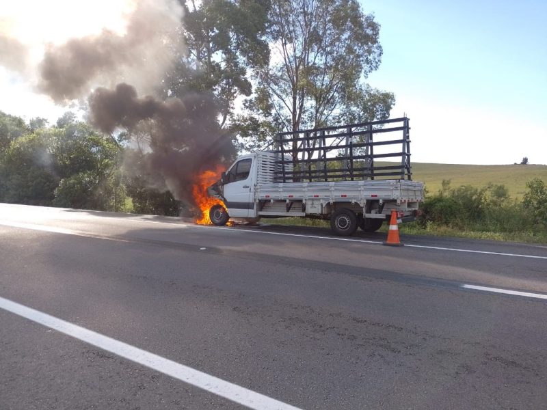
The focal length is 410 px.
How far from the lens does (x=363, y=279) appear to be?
5891 millimetres

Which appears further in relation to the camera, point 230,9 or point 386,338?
point 230,9

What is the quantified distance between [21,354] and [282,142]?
10862mm

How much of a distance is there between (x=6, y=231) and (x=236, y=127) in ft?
41.0

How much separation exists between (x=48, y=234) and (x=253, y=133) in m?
12.9

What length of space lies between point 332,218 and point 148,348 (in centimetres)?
818

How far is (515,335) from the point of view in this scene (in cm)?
386

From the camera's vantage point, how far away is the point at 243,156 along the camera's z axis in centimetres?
1315

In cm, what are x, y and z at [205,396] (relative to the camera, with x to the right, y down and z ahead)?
(-46, 130, 275)

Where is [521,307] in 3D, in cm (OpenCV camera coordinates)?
(286, 119, 468)

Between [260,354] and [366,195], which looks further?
[366,195]

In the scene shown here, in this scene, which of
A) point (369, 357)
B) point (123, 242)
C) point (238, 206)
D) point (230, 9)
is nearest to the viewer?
point (369, 357)

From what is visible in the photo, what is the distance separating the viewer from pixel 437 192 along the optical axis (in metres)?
16.0

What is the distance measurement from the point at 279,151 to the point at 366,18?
10.6 m

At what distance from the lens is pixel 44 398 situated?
275cm

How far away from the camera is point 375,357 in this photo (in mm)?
3373

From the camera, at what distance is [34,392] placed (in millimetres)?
2824

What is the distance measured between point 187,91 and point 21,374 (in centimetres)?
1819

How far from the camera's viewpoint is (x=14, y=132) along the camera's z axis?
41812mm

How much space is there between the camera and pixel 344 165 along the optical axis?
1319 cm

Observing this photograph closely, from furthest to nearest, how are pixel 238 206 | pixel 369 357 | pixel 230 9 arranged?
pixel 230 9
pixel 238 206
pixel 369 357

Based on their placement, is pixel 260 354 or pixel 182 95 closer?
pixel 260 354

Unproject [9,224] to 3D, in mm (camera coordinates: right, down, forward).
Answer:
(-8125, 599, 12469)
